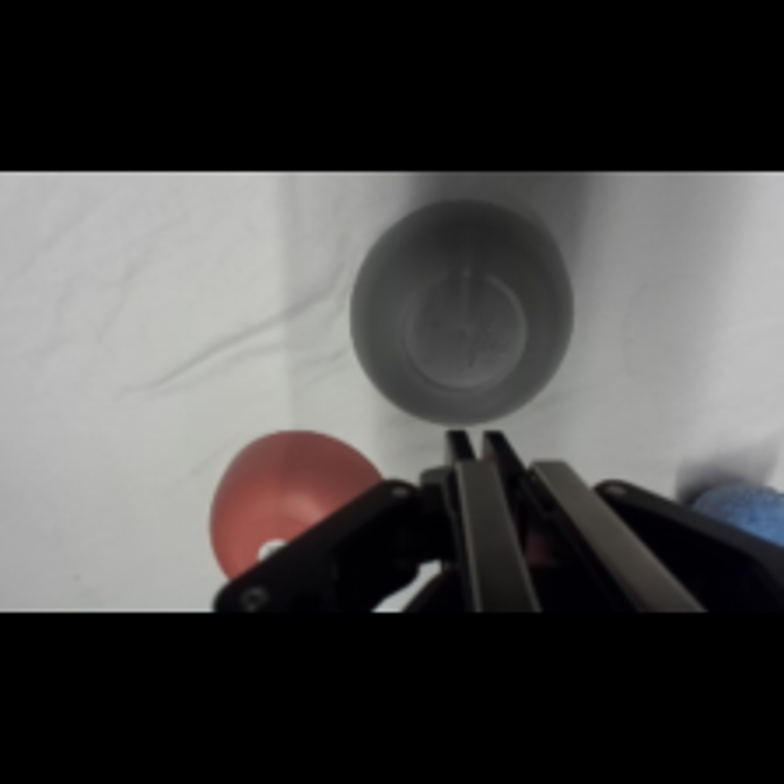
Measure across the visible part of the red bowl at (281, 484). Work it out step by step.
Real size ~ 13.4 cm
Opposite edges: (210, 532), (341, 445)
Size in pixels = sqrt((341 - 210)**2 + (532 - 445)**2) = 157 px
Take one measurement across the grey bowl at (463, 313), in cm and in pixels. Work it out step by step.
Real size ~ 15.8 cm
Opposite edges: (351, 315), (572, 315)
Size in pixels = 572 - 351 = 221 px
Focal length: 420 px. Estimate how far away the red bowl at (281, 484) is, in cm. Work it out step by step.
Distance = focal length * real size / size in pixels = 420 * 13.4 / 157 = 35.8 cm
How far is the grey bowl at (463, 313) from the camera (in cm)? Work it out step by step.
Distance = focal length * real size / size in pixels = 420 * 15.8 / 221 = 30.0 cm
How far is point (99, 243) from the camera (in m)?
0.352
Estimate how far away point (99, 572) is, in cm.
46.5
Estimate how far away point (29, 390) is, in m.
0.402
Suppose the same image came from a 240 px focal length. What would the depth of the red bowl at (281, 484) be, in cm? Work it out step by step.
Distance = focal length * real size / size in pixels = 240 * 13.4 / 157 = 20.5 cm
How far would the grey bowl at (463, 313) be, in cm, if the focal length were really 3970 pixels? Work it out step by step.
Distance = focal length * real size / size in pixels = 3970 * 15.8 / 221 = 283.8 cm
